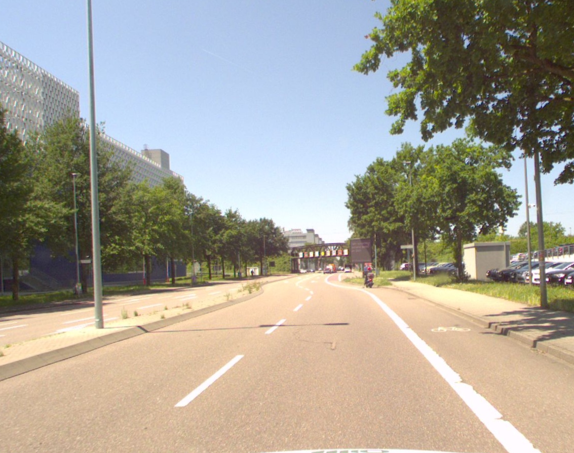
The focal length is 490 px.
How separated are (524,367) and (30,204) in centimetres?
4104

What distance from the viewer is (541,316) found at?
11.3 metres

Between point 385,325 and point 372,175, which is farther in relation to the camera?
point 372,175

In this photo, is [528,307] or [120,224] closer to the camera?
[528,307]

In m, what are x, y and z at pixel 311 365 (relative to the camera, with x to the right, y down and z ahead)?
(0.42, 2.16, 7.60)

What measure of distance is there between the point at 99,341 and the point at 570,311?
11.2 m

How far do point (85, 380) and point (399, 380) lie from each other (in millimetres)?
4427

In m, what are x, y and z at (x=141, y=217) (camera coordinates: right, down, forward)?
(-17.43, -0.93, 63.28)

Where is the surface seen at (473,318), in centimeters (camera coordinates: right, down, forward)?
(509, 244, 1261)

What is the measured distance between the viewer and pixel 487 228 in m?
27.6

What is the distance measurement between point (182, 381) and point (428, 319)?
8281mm

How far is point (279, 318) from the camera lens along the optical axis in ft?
49.7

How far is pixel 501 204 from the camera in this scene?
88.9ft

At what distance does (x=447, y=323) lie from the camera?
1216 centimetres

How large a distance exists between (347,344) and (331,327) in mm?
2957

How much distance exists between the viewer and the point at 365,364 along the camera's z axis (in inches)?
295

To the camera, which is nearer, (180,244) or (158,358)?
(158,358)

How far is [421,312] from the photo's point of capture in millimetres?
15484

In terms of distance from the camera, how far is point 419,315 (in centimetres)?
1452

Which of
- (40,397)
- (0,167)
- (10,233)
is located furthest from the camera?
(10,233)

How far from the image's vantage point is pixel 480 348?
8.33m

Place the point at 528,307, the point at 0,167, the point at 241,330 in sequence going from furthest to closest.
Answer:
the point at 0,167, the point at 528,307, the point at 241,330

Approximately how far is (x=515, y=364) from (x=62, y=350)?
7.73m
